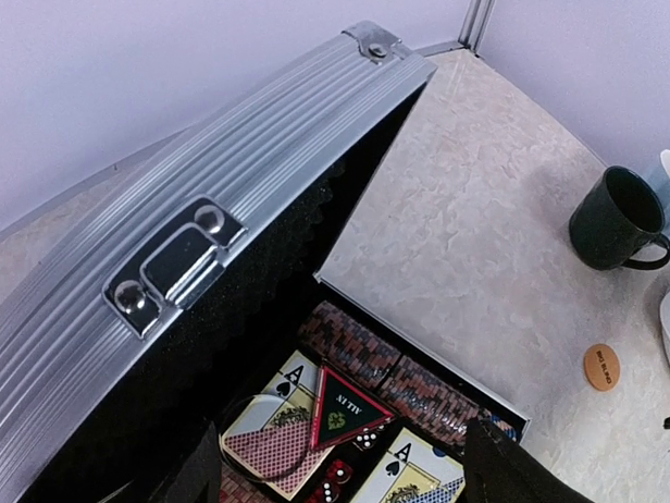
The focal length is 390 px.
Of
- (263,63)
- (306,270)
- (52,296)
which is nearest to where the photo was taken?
(52,296)

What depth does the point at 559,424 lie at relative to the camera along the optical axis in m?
0.276

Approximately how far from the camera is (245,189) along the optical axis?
0.255 ft

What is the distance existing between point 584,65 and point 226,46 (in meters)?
0.526

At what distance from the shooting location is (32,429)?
1.98 inches

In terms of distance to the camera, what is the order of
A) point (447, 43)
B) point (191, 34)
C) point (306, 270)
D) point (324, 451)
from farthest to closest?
point (447, 43) → point (191, 34) → point (306, 270) → point (324, 451)

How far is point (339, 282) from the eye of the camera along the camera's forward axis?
33.4 centimetres

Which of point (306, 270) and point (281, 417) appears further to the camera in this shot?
point (306, 270)

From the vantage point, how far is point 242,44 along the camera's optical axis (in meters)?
0.384

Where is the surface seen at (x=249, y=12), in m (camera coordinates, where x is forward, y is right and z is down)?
(0.354, -0.093, -0.258)

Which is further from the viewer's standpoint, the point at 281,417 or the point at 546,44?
the point at 546,44

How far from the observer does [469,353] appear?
1.011 feet

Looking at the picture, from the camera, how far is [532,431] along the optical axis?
27.3 cm

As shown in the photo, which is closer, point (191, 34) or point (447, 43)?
point (191, 34)

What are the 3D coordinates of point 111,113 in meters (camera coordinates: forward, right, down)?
(0.347, -0.240, -0.148)

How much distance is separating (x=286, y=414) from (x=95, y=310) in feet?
0.685

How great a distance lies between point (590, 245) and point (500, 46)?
43.4 cm

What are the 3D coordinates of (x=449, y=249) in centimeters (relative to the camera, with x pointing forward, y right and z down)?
(36.0, 11.1, -0.2)

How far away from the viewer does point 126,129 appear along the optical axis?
1.233 feet

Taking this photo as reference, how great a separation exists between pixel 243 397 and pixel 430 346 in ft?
0.516

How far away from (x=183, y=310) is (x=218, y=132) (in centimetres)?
4.1

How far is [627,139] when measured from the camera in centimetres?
46.5

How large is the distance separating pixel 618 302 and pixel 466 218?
0.667 ft
